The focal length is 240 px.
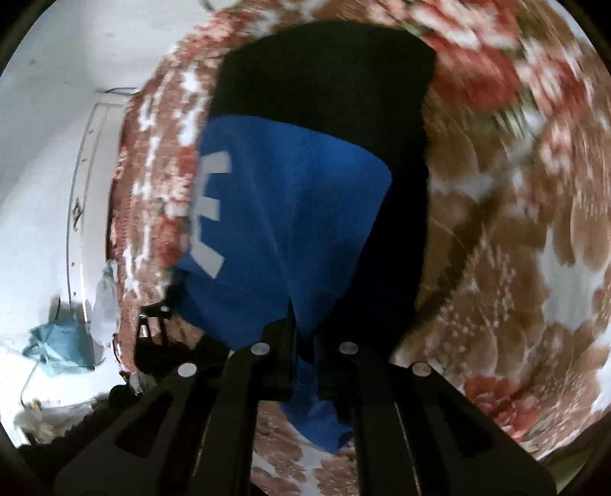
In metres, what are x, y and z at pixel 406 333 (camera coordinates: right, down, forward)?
(0.107, 0.092, 0.220)

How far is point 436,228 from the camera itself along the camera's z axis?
212 millimetres

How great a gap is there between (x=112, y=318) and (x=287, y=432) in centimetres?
87.0

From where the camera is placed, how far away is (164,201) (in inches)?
19.70

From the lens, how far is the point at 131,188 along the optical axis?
66.4 centimetres

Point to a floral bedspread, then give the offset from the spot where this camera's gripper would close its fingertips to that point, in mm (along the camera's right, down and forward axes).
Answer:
[496,267], offset (191, -16, 48)

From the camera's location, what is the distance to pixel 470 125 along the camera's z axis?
0.609 feet

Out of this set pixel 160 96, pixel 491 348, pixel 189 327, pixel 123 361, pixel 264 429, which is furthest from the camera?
pixel 123 361

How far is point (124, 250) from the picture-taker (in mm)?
687

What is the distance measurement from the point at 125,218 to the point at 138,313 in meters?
0.36

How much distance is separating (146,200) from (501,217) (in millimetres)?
793

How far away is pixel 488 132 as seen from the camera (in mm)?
174

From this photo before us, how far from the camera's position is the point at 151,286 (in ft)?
1.77

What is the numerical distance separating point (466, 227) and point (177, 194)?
0.53 meters

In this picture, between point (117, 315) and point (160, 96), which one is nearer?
point (160, 96)

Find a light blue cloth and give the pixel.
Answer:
(57,347)

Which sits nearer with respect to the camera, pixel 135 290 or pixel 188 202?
pixel 188 202

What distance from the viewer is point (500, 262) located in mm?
175

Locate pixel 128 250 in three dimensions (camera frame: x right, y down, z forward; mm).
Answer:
(-631, 15, 662)
